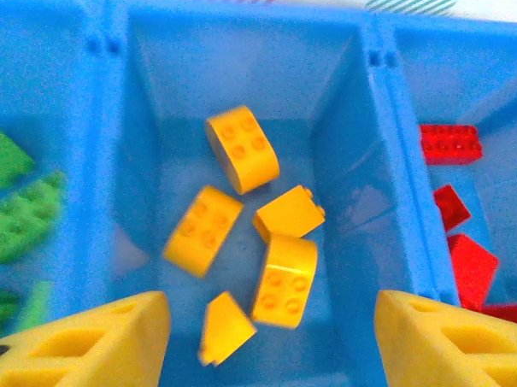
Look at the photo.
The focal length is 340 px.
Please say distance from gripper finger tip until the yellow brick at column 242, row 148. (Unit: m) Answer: 0.156
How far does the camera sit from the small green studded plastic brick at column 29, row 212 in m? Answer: 0.217
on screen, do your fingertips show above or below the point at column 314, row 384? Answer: above
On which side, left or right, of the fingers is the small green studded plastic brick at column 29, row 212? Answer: left
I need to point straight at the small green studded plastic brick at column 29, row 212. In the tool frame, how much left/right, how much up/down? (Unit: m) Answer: 0.157 left, 0.040 down
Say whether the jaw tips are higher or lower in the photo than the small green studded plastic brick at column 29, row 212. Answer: lower
